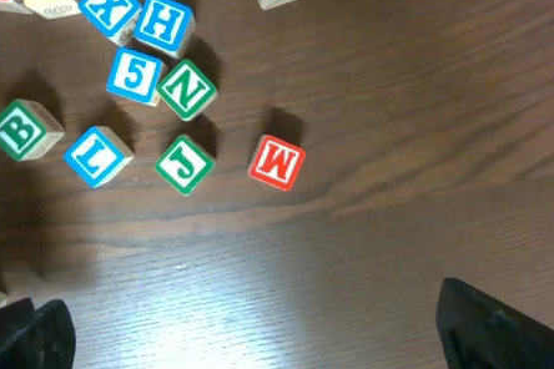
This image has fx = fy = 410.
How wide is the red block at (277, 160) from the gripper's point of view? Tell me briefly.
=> About 3.2 centimeters, judging by the image.
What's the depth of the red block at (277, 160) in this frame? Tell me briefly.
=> The camera is 27.1 centimeters from the red block at (277, 160).
